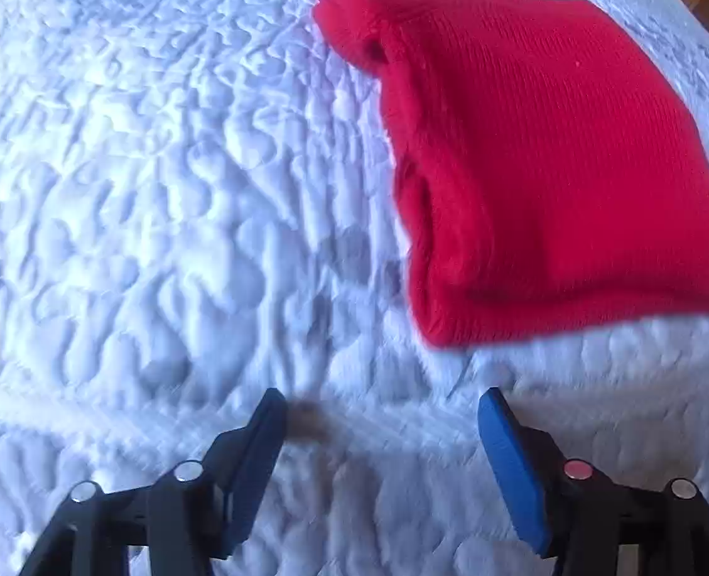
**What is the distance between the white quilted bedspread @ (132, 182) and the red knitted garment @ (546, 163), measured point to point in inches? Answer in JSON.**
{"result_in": 7.4}

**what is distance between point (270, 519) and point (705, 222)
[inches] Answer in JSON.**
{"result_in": 10.4}

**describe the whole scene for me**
A red ribbed knit item lies at the upper right on a whitish quilted cover with a raised, stitched texture. A flat woven-looking band runs across the cover near the bottom. Two black gripper fingers reach in from the lower edge, and the right one has a blue face.

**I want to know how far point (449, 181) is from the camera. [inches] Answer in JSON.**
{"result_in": 5.8}

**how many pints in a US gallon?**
8 pints

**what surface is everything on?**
It's a pale, white-to-bluish quilted cover.

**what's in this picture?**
A red knitted item lies on a pale quilted cover, with two dark gripper fingers at the bottom of the view.

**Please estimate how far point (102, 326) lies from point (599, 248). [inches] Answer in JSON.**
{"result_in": 8.0}

